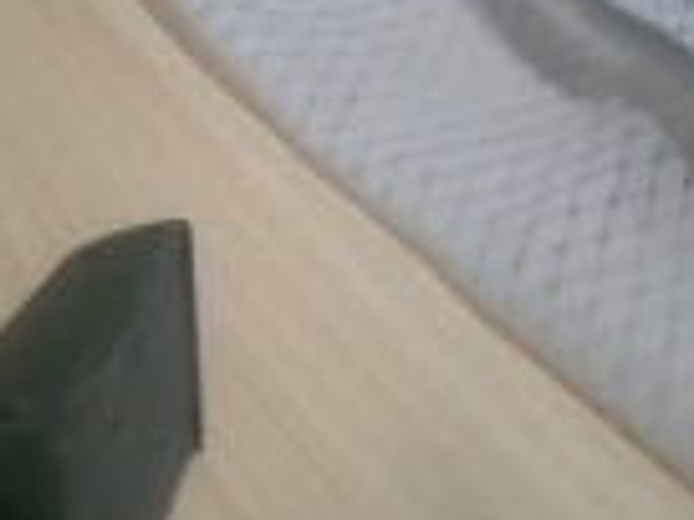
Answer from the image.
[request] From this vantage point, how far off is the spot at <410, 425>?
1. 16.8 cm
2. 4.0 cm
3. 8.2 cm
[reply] 1.
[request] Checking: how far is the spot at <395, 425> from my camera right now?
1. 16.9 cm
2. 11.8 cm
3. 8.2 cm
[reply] 1.
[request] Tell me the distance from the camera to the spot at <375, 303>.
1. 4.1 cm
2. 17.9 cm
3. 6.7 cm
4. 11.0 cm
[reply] 2.
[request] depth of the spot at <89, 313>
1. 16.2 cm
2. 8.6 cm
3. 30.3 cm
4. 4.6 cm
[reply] 2.
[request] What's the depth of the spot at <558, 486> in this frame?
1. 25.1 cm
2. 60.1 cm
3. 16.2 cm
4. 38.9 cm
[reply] 3.
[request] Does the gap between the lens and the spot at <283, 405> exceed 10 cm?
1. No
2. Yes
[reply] 2.
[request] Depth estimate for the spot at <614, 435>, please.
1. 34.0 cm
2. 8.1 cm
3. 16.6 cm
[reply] 3.
